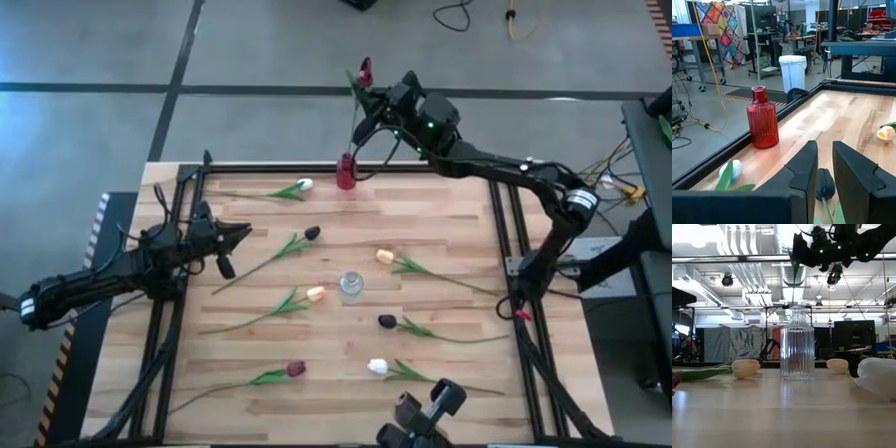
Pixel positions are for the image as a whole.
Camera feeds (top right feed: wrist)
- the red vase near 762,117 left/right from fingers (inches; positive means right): -3.9
